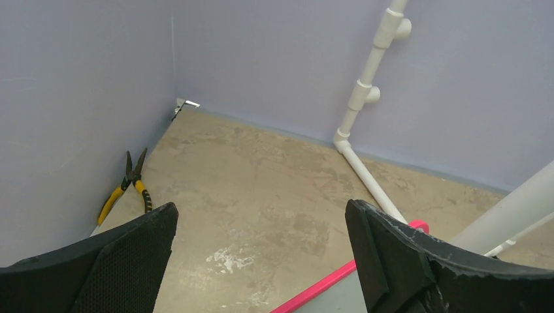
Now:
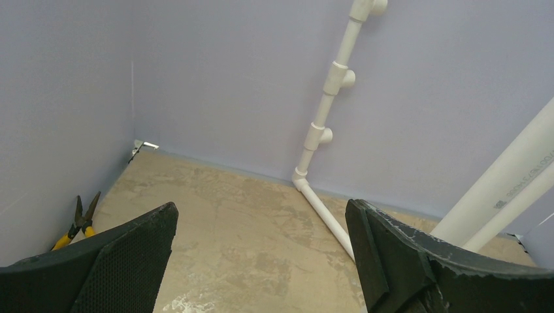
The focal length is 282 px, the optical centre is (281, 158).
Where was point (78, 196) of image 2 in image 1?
[127, 152]
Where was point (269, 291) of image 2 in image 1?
[307, 251]
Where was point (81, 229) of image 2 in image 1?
[132, 182]
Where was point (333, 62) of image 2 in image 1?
[387, 10]
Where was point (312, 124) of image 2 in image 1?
[358, 81]
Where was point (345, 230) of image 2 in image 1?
[388, 195]
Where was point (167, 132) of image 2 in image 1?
[208, 90]
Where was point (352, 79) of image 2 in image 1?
[407, 29]
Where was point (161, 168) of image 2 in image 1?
[203, 126]
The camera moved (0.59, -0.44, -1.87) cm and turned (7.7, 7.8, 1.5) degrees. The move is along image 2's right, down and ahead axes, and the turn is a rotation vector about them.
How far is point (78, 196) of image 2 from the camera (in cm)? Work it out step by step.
In image 1: (127, 152)
Lens distortion: small
Without the rotation = (127, 152) rotated by (-7.7, -7.8, -1.5) degrees = (72, 196)
Parallax in x = 72 - 78 = -6 px, too small to triangulate
Depth by eye ≈ 51.9 cm
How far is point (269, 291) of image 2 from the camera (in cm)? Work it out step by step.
In image 1: (307, 251)
Lens distortion: small
Without the rotation = (307, 251) rotated by (-7.7, -7.8, -1.5) degrees = (272, 295)
Parallax in y = 295 - 291 = 4 px, too small to triangulate
Depth by eye ≈ 50.6 cm
